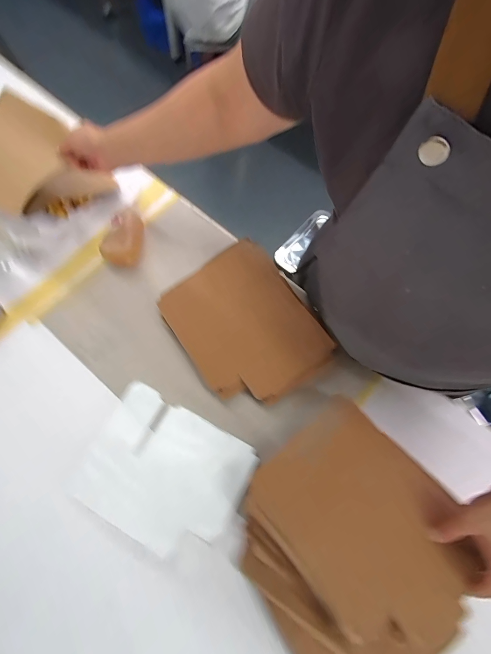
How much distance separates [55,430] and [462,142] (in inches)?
23.95

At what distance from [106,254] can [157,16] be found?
250.4 centimetres

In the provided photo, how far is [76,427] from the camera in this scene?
472 millimetres

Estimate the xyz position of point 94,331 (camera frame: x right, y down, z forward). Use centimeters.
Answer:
(-27.1, 0.8, 50.1)

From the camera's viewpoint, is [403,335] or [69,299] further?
[69,299]

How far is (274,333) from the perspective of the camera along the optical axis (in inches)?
19.84

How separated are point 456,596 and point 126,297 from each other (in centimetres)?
64.7

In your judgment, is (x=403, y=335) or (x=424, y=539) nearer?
(x=403, y=335)

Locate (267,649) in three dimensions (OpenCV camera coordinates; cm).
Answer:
(4.4, 65.1, 56.3)

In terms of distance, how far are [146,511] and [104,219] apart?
0.568m

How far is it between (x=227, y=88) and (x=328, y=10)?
0.192 meters

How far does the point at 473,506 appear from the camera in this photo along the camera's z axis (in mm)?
332

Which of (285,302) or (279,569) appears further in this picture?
(285,302)

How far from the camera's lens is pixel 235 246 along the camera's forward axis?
1.731ft

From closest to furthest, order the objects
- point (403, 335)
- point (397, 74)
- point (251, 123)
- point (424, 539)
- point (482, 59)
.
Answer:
point (482, 59) → point (397, 74) → point (403, 335) → point (251, 123) → point (424, 539)

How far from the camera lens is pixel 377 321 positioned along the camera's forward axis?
326mm

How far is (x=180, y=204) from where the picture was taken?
595 millimetres

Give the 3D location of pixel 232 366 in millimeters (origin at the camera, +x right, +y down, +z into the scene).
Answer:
(-22, 69, 481)

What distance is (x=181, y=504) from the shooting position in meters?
0.426

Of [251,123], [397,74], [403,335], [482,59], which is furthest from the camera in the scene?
[251,123]

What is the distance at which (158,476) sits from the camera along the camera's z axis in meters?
0.449

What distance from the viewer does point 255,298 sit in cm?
52.3

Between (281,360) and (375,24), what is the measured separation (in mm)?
398
